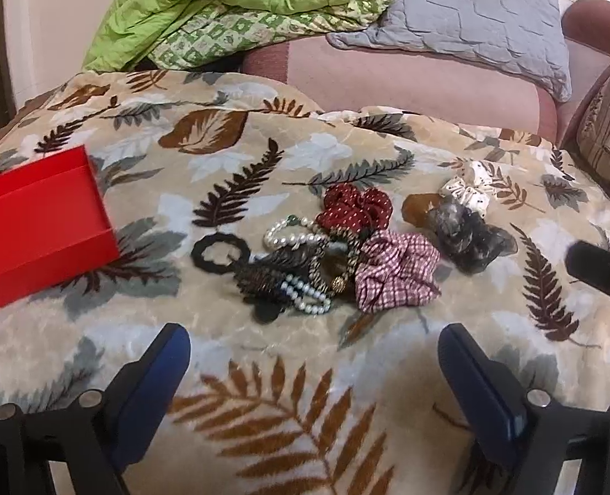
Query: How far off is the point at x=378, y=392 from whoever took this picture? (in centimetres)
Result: about 21.8 centimetres
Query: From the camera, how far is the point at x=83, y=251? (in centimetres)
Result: about 26.2 centimetres
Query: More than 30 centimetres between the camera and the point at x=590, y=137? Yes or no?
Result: yes
